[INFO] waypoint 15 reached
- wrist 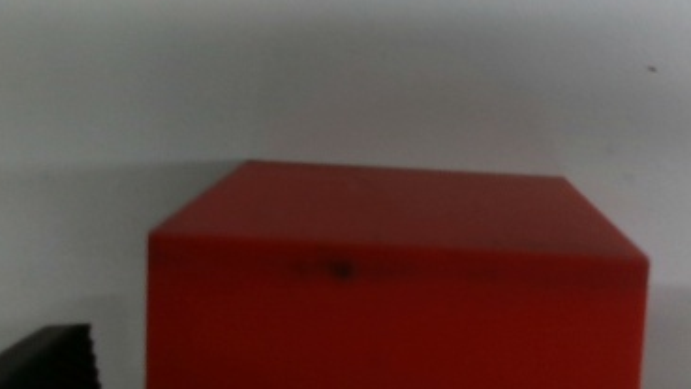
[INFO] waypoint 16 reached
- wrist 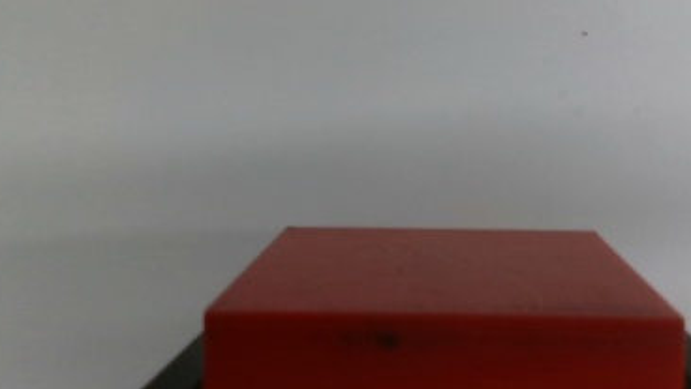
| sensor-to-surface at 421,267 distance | 0.131 metres |
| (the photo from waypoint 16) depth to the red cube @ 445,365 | 0.098 metres |
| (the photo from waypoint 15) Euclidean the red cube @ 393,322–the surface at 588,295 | 0.022 metres |
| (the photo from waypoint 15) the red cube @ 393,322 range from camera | 0.092 metres |
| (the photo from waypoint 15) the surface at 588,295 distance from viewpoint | 0.092 metres |
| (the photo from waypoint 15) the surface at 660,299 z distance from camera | 0.140 metres |
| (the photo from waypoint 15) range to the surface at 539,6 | 0.134 metres |
